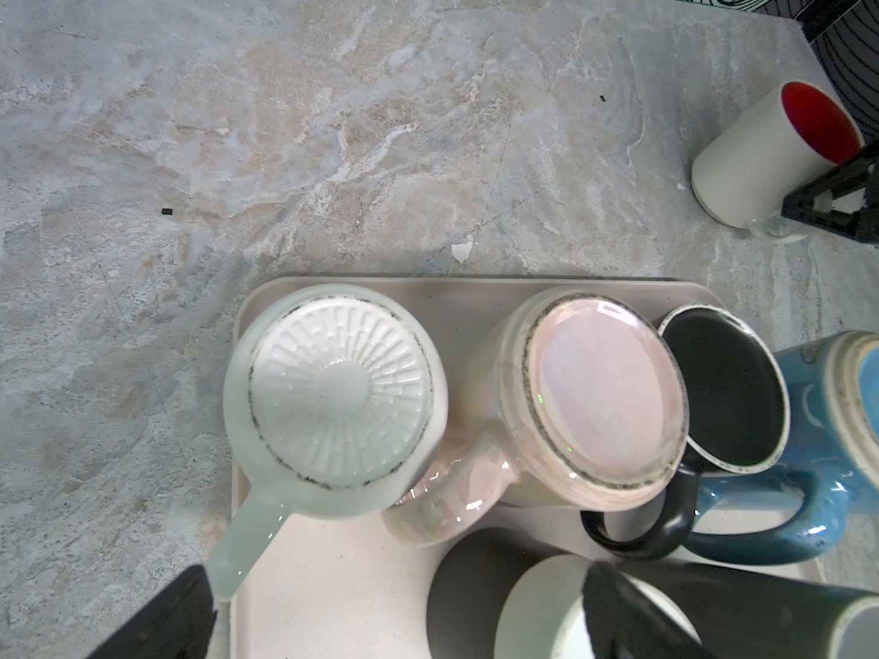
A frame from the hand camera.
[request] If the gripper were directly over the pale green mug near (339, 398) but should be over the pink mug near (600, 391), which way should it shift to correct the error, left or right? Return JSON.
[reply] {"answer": "right"}
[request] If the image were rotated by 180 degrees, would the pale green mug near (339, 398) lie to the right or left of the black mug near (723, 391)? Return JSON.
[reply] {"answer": "right"}
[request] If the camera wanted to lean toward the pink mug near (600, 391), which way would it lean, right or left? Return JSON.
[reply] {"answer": "right"}
